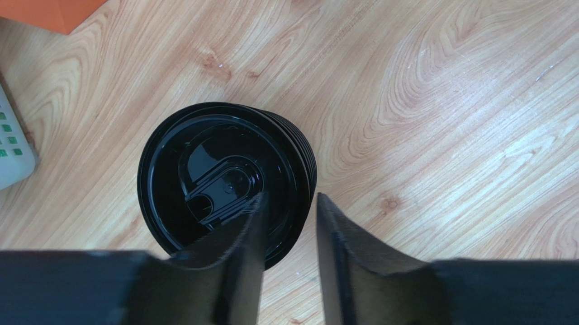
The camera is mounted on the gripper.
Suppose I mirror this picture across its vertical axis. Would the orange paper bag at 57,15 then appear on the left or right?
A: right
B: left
A
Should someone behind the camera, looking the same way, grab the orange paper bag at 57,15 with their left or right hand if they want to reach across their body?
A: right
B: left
A
